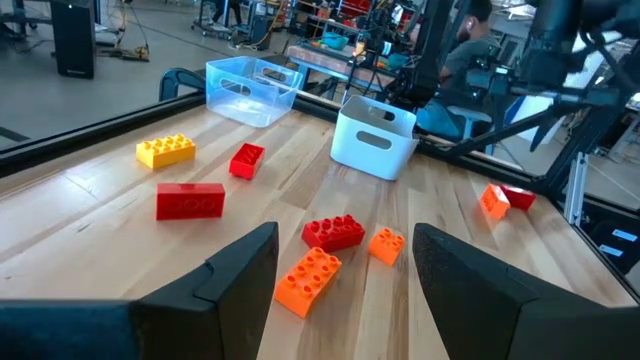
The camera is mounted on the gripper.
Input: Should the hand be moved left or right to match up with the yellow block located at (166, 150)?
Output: left
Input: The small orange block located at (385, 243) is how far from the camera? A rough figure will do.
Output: 35 cm
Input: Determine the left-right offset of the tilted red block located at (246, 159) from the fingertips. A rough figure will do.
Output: left: 11 cm
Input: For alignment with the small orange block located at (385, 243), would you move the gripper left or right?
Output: right
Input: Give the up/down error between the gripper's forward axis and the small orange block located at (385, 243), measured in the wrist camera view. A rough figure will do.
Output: down: 13 cm
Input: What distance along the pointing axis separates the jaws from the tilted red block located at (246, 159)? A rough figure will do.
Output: 32 cm
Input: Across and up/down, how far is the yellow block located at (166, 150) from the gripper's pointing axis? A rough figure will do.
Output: left: 20 cm and down: 4 cm
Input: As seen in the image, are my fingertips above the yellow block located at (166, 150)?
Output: no
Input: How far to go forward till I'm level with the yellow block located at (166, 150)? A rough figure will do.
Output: 29 cm
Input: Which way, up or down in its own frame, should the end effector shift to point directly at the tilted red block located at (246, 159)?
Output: down
